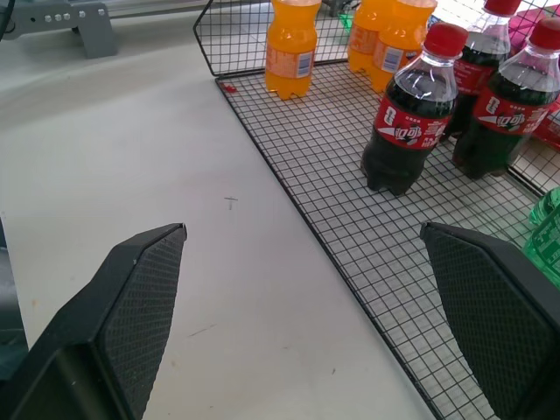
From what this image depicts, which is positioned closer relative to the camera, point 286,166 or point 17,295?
point 17,295

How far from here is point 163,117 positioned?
1.363 feet

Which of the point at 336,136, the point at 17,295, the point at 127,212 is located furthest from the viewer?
the point at 336,136

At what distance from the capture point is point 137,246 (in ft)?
0.257

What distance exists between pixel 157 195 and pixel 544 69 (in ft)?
1.213

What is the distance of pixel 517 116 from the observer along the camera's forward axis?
1.055 feet

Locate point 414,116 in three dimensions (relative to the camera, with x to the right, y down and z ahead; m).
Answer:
(0.116, -0.078, 0.289)

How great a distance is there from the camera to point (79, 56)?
494 millimetres

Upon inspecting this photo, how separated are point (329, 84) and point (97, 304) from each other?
0.495m

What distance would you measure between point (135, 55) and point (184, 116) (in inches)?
6.91

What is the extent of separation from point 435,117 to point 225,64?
337 millimetres

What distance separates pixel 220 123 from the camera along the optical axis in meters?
0.418

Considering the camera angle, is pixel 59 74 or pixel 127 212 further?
pixel 59 74

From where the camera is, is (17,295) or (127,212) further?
(127,212)

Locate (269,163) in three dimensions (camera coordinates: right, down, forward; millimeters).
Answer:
(-7, -50, 375)

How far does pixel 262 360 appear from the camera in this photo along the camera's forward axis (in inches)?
9.59

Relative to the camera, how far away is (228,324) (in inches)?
10.16

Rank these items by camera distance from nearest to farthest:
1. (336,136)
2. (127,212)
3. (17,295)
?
(17,295) → (127,212) → (336,136)

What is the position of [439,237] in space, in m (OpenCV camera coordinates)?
(0.044, 0.008, 0.093)

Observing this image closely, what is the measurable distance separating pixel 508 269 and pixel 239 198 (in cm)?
28.7

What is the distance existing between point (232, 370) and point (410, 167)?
0.240 meters

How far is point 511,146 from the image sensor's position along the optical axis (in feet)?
1.152

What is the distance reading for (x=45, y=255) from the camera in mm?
280
